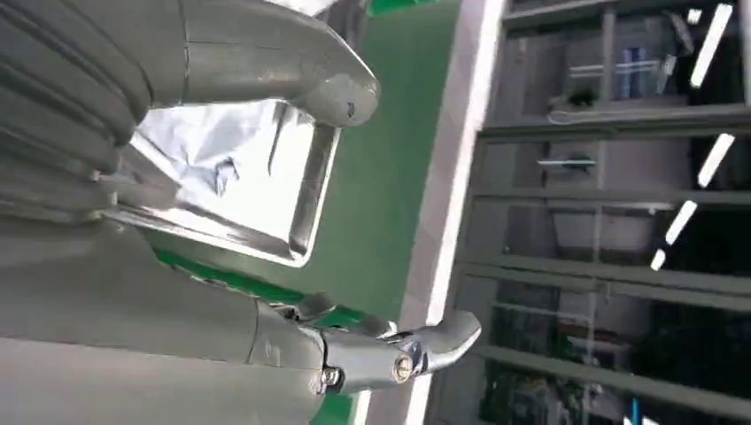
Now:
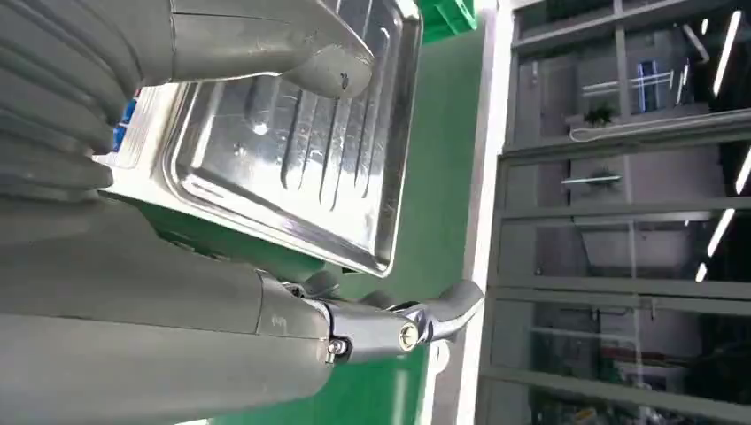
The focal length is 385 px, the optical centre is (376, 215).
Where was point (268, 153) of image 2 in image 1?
moved
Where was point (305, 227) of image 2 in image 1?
moved
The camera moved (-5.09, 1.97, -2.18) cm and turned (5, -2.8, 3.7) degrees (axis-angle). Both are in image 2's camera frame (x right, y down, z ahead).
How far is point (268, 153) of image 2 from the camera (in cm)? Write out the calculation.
In image 1: it moved, so can't triangulate
Depth by eye ≈ 25.4 cm
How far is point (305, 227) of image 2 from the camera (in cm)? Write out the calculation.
In image 1: it moved, so can't triangulate
Depth by eye ≈ 27.6 cm
